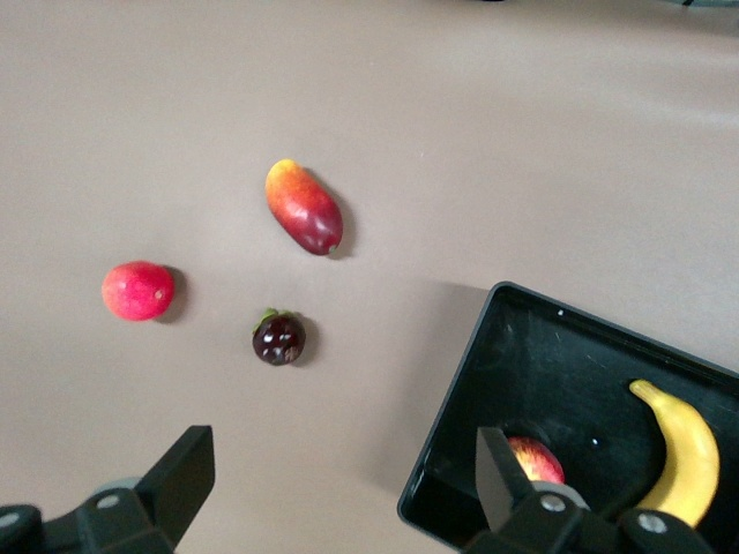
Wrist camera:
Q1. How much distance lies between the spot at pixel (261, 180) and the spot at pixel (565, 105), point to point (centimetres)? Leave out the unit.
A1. 36.1

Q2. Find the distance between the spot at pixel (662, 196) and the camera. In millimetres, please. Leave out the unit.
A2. 454

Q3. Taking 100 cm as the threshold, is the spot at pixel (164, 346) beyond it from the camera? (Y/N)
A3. N

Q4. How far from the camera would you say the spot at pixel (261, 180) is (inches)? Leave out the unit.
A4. 22.0

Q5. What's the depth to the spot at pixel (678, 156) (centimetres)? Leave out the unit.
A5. 45.2

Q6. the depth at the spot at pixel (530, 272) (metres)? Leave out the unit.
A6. 0.484

